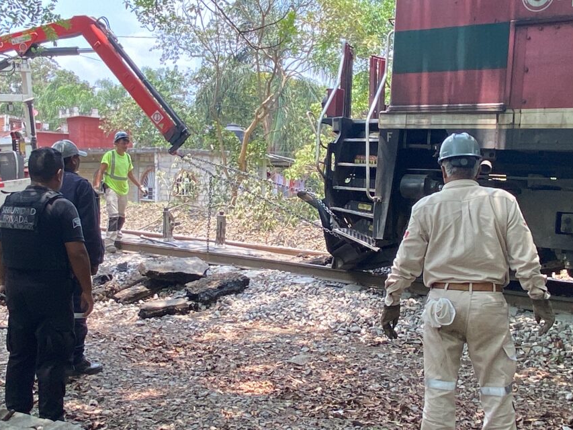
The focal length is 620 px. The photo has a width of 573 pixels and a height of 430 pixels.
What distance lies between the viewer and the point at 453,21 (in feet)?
19.7

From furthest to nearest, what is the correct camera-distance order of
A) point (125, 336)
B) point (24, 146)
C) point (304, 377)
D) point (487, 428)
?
point (24, 146) → point (125, 336) → point (304, 377) → point (487, 428)

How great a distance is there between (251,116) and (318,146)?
1794cm

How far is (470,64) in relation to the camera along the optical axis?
5.94 meters

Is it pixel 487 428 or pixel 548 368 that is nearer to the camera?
pixel 487 428

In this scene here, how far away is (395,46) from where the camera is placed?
6.37 m

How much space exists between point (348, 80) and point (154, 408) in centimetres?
507

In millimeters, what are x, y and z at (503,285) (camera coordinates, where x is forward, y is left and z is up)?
(3227, -1149, -372)

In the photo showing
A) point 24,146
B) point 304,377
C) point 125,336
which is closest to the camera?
point 304,377

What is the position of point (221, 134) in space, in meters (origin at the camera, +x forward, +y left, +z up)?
(17.09, 1.78, 2.21)

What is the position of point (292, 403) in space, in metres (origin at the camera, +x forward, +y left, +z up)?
(4.03, -0.04, -1.23)

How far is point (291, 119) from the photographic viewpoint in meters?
23.8

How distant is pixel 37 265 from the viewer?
356 cm

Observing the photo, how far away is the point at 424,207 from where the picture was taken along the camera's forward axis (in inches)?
130

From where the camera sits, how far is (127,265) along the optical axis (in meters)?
8.67

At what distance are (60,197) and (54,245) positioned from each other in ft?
0.92

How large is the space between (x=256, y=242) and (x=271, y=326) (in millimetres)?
5654

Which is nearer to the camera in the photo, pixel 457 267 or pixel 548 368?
pixel 457 267

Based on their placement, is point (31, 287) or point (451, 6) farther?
point (451, 6)

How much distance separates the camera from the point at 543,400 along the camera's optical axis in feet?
13.6

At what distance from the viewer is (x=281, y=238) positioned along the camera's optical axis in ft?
38.8

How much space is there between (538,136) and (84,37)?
615 cm

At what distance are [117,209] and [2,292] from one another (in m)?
6.00
